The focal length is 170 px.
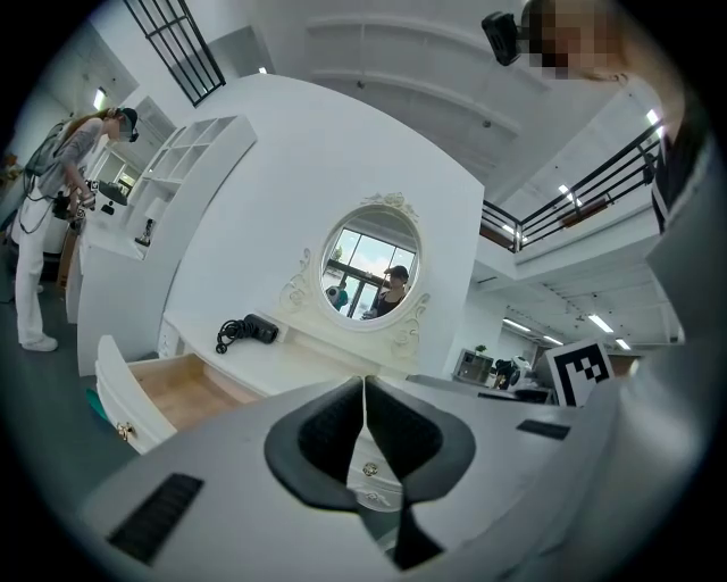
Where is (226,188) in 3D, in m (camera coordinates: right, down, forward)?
(-0.929, -0.687, 0.892)

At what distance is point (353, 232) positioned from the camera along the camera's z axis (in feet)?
2.690

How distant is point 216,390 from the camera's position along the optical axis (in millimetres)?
345

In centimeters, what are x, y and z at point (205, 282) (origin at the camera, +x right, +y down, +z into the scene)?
(-91.0, -3.4, 78.7)

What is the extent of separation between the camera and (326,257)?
0.793m

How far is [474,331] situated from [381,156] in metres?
3.887

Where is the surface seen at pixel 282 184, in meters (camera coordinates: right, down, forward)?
(-0.466, -0.604, 0.857)

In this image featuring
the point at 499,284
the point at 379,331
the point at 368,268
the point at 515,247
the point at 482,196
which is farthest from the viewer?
the point at 499,284

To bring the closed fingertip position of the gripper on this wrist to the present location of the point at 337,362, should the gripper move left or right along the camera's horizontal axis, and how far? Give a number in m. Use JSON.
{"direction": "left", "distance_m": 0.108}

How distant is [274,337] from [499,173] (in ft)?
17.803

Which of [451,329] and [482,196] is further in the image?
[482,196]

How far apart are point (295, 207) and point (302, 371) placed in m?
0.780

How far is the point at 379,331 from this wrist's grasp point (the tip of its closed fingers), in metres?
0.620

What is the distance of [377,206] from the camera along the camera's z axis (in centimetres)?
80.3

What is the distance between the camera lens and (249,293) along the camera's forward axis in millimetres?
756

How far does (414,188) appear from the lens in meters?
0.827

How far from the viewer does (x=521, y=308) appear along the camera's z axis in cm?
334.1

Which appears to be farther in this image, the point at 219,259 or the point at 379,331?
the point at 219,259

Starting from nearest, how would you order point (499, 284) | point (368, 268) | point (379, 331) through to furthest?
point (379, 331), point (368, 268), point (499, 284)

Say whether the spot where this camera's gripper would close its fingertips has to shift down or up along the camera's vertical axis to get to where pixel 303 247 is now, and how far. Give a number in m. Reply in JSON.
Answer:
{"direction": "up", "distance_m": 0.249}

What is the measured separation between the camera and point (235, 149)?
2.783ft

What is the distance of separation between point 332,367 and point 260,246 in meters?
0.687

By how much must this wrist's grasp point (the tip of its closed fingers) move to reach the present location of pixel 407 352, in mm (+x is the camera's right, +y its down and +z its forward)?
(183, 223, 584)

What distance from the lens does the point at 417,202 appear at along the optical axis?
813 mm

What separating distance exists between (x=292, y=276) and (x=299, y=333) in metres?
0.261

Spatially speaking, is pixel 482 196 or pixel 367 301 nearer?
pixel 367 301

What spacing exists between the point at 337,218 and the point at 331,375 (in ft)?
2.230
